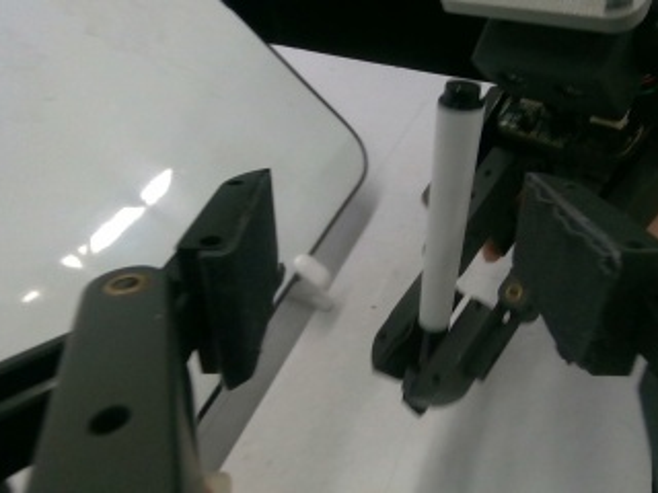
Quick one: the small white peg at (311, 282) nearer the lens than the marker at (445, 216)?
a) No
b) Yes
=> a
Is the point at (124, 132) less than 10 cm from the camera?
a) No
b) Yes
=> a
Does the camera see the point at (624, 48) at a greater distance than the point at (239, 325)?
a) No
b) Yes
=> b
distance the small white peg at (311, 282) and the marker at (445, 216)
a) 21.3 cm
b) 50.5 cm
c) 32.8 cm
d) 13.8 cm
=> d
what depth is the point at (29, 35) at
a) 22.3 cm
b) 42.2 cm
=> a
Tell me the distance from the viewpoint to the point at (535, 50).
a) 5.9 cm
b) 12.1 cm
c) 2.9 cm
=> b
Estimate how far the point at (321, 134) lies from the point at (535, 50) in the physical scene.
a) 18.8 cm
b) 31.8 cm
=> a
